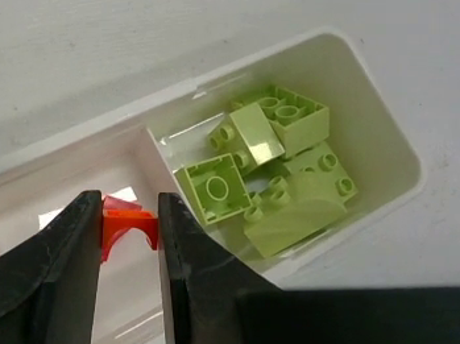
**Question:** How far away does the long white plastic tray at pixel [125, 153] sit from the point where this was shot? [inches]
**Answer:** roughly 10.9 inches

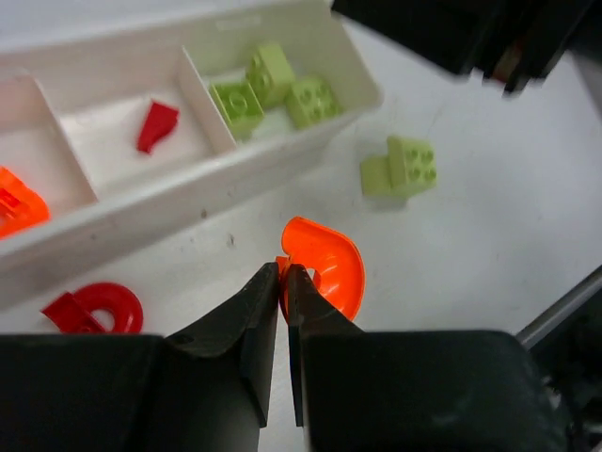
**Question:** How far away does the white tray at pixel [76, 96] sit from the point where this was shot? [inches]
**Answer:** roughly 8.9 inches

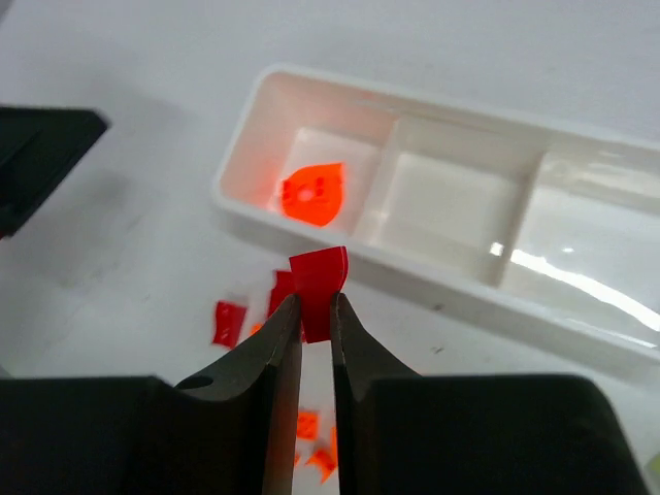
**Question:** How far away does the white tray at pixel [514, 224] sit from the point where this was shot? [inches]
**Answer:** roughly 9.8 inches

